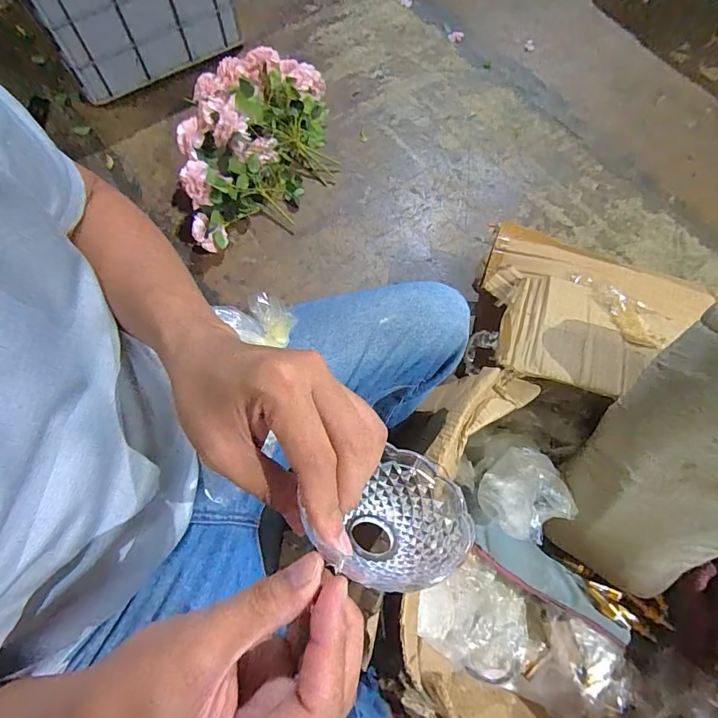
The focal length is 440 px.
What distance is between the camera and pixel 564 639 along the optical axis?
770 millimetres

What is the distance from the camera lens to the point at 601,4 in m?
1.719

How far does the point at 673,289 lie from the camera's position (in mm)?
809

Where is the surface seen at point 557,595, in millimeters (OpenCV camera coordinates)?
(361, 431, 792)

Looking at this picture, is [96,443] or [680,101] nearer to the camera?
[96,443]

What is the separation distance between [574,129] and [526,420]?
1.113m

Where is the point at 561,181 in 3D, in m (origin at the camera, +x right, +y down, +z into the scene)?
(0.600, -0.525, 1.298)

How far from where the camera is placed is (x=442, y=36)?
153.3 centimetres

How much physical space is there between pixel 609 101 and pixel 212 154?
1.281 m

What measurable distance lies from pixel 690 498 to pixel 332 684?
63.2cm

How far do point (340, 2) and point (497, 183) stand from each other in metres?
0.918

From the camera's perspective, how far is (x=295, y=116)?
1232 millimetres

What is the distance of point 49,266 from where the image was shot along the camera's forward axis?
0.909 feet

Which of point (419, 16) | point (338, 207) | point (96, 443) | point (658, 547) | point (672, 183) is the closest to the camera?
point (96, 443)

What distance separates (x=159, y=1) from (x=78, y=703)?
62.59 inches

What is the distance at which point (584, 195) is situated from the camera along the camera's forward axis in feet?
4.199

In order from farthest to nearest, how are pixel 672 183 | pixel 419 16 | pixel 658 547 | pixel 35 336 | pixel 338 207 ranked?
pixel 419 16
pixel 672 183
pixel 338 207
pixel 658 547
pixel 35 336

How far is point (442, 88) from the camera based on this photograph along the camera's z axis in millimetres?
1409

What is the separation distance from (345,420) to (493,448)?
620 millimetres

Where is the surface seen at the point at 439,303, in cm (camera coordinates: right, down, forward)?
(9.8, -6.8, 53.4)

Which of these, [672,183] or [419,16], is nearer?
[672,183]

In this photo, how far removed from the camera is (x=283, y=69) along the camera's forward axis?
1.253 metres

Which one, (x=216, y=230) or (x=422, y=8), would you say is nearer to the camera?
(x=216, y=230)
